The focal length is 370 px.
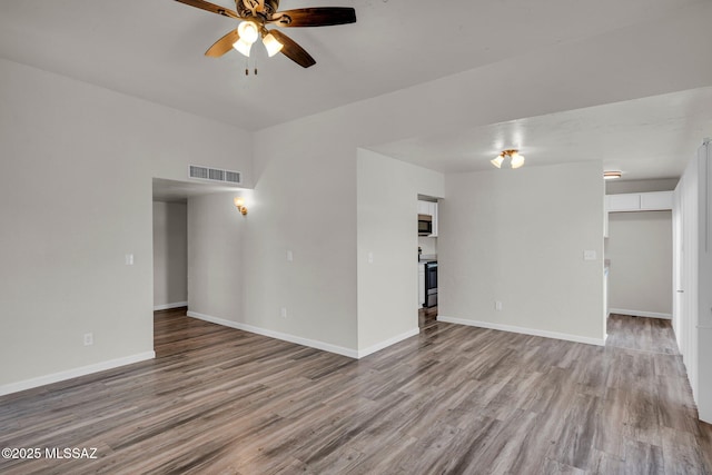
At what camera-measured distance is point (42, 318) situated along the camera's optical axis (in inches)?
142

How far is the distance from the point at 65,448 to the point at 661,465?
3.89 m

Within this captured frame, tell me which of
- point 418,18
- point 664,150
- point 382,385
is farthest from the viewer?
point 664,150

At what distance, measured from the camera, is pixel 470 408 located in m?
3.13

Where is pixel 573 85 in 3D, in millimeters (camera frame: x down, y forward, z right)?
(-1222, 3002, 1744)

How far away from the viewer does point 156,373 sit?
3.93 meters

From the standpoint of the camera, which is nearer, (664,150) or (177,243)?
(664,150)

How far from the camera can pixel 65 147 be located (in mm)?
3783

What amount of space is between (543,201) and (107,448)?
217 inches

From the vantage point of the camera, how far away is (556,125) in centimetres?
345

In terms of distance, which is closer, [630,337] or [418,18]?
[418,18]

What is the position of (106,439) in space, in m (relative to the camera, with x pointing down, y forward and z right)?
(1.43, 2.65, -1.77)

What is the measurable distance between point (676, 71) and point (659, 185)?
15.7ft

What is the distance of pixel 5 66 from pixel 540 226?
6.29 metres

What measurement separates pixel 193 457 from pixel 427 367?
2472 mm

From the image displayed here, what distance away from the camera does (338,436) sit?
268 cm

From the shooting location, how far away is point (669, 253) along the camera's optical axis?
6371 millimetres

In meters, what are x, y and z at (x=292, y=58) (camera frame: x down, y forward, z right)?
(-1.34, 2.79, -0.48)

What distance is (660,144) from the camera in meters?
3.97

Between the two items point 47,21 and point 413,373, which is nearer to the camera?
point 47,21

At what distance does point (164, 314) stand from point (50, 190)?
12.4ft

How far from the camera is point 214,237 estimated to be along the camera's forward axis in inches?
240

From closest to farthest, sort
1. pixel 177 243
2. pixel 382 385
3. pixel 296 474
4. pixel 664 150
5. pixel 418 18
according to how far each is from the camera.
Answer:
pixel 296 474, pixel 418 18, pixel 382 385, pixel 664 150, pixel 177 243
